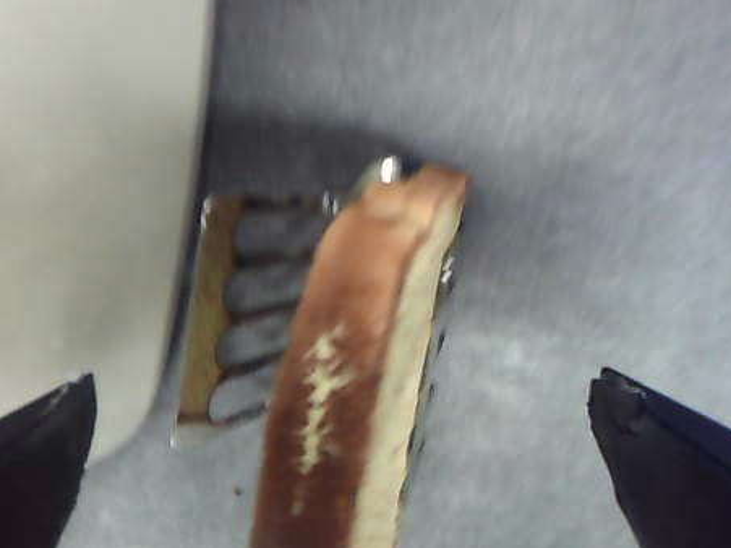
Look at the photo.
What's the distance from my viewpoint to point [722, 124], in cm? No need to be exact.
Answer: Approximately 22 cm.
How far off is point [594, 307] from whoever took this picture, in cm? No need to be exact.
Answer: I'd estimate 25 cm.
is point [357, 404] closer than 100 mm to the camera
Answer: no
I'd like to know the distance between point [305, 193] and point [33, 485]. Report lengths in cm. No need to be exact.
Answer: 18 cm or so.
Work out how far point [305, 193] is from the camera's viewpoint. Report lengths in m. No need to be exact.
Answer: Depth: 0.27 m.
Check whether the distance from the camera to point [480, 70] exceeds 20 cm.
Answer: yes
